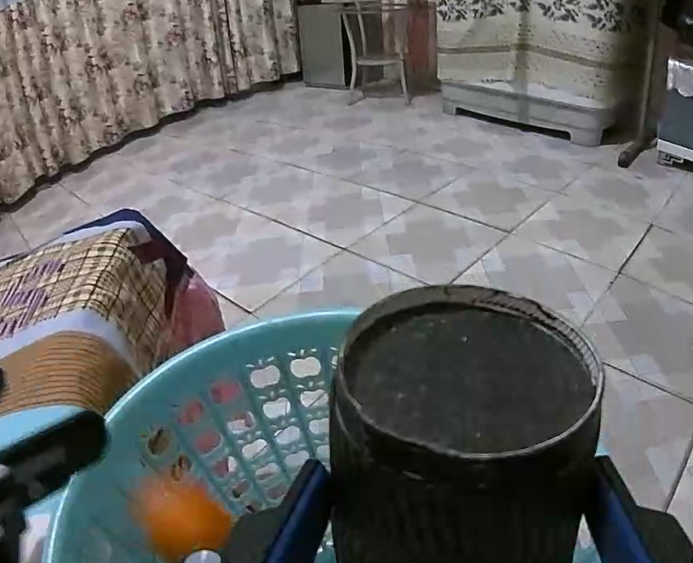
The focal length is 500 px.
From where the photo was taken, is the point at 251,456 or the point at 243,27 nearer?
the point at 251,456

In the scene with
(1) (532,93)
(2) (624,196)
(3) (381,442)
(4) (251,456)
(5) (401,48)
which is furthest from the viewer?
(5) (401,48)

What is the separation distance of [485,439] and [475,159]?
170.0cm

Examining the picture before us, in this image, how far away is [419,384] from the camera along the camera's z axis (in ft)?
0.311

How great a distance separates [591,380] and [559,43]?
1.854 metres

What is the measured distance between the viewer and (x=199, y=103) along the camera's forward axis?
275.8 centimetres

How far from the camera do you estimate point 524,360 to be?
99 mm

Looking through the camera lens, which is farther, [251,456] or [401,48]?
[401,48]

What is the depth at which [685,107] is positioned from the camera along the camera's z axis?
140.8 centimetres

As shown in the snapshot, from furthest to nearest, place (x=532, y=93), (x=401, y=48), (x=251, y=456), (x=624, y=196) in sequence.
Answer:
(x=401, y=48), (x=532, y=93), (x=624, y=196), (x=251, y=456)

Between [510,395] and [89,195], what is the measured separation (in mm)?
2263

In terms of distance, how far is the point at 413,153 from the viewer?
175.8cm

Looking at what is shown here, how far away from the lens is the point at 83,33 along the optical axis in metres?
2.044

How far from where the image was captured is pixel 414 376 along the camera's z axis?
9.7cm

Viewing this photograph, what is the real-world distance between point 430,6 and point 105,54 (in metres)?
1.648

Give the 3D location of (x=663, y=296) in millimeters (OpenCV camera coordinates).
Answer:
(706, 22, 970)

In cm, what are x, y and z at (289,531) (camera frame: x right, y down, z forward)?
(-1.2, 4.5, 8.4)

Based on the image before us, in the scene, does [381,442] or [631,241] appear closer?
[381,442]

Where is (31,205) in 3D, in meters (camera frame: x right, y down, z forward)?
(-1.550, -0.396, 2.074)

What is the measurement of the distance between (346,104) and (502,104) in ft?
2.687

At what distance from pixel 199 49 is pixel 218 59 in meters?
0.144

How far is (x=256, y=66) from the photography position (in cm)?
277.7

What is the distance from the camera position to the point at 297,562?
3.27 inches
